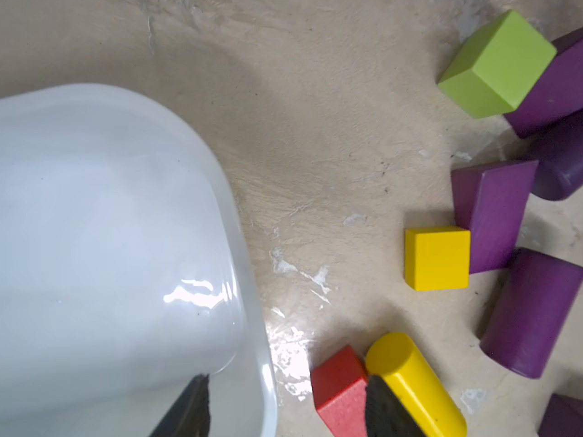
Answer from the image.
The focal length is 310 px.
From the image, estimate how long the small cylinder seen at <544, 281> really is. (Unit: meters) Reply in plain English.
Judging from the image, the small cylinder seen at <544, 281> is about 0.059 m long.

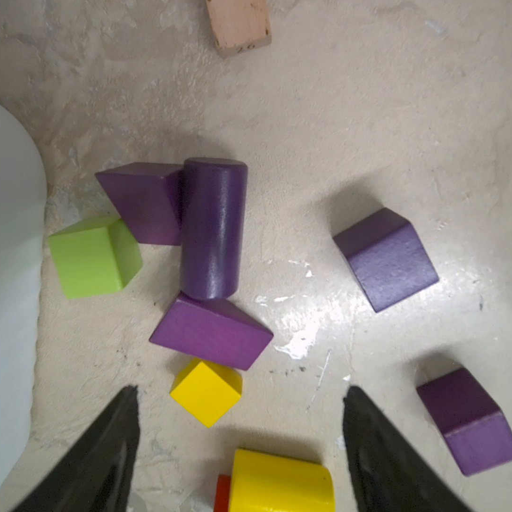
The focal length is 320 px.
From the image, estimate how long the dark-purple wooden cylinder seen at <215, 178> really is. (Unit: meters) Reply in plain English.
Judging from the image, the dark-purple wooden cylinder seen at <215, 178> is about 0.061 m long.

